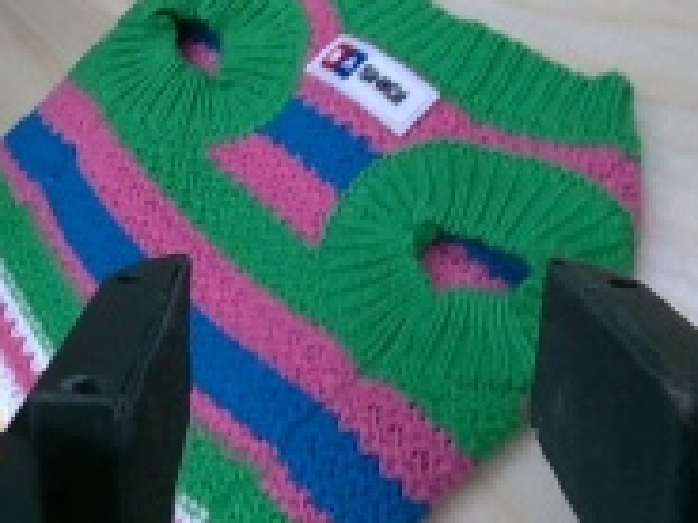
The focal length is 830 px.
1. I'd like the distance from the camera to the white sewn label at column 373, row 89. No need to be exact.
Maybe 20 cm.
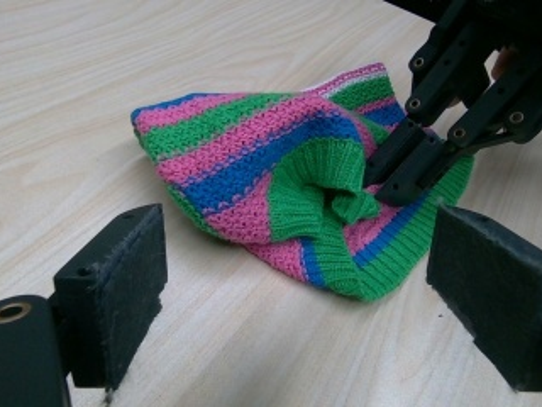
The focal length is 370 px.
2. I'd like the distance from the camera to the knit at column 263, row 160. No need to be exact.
Maybe 16 cm.
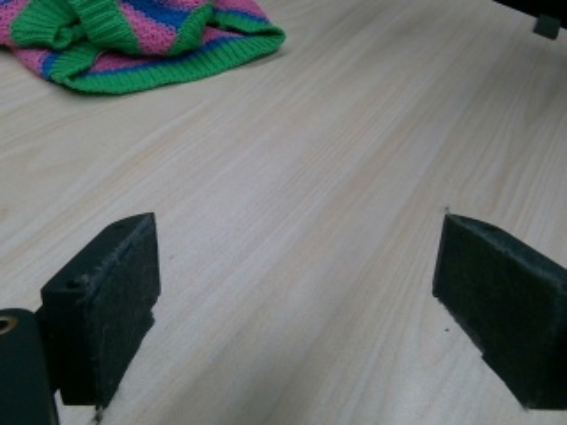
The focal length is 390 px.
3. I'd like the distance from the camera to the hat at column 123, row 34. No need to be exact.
Maybe 21 cm.
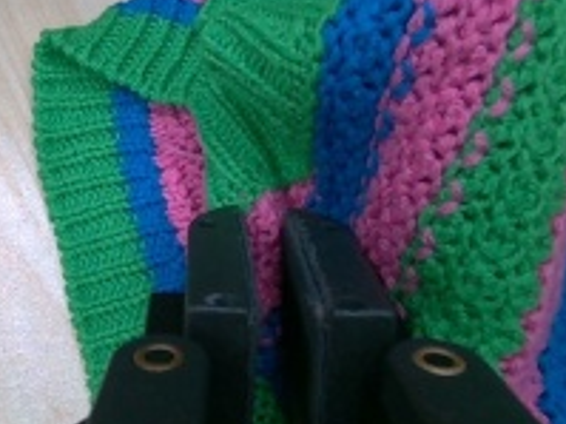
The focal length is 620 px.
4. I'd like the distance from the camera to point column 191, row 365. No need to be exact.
Maybe 7 cm.
